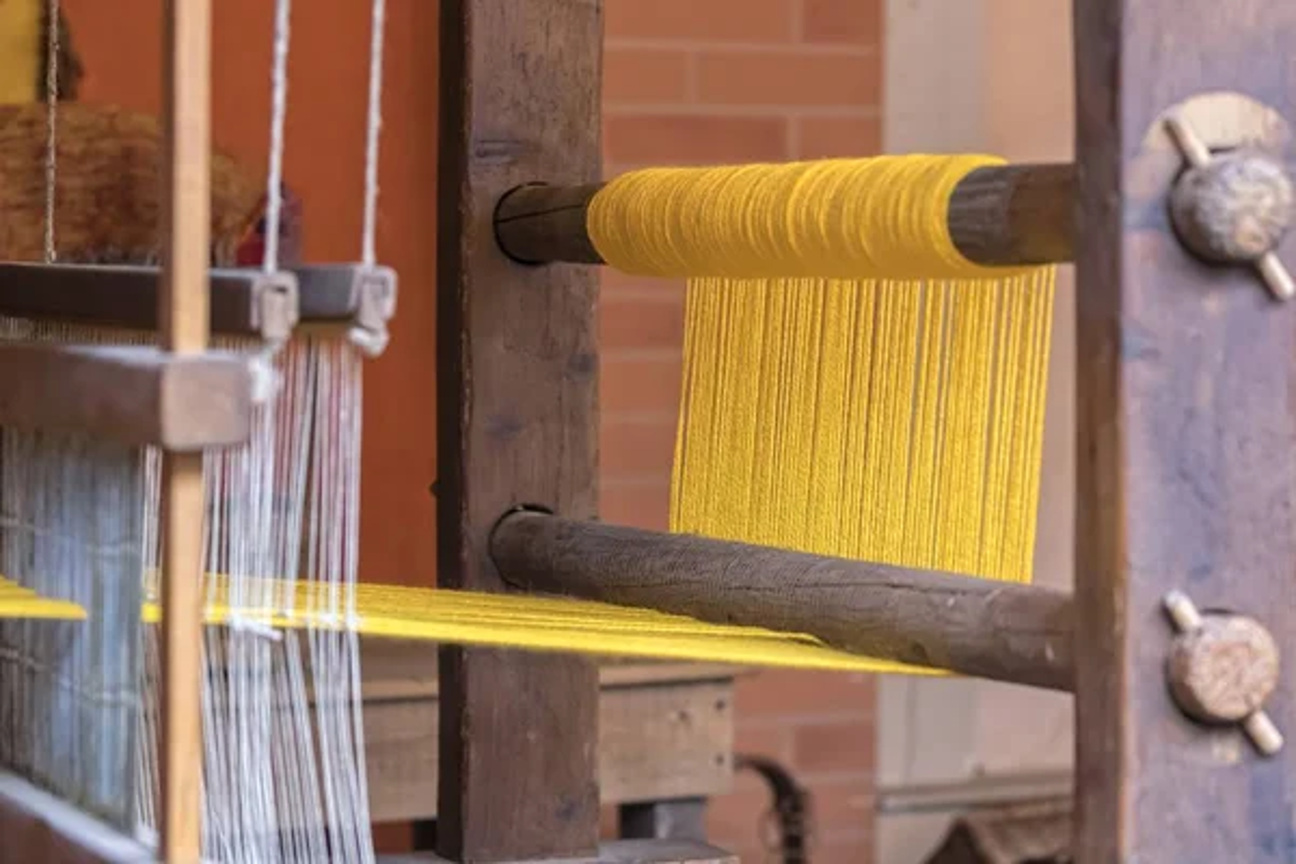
1. What's the span of the wooden peg located at <1223, 670> along its longest direction? Reply in plain English.
That's around 0.15 m.
2. Depth of the wooden peg located at <1223, 670> from the viewer? Reply in plain English.
I'd estimate 2.88 m.
3. Checking: how far is the wooden peg located at <1223, 670> from the wooden cylinder beam located at <975, 217>? Reply in plain English.
Close to 0.43 m.
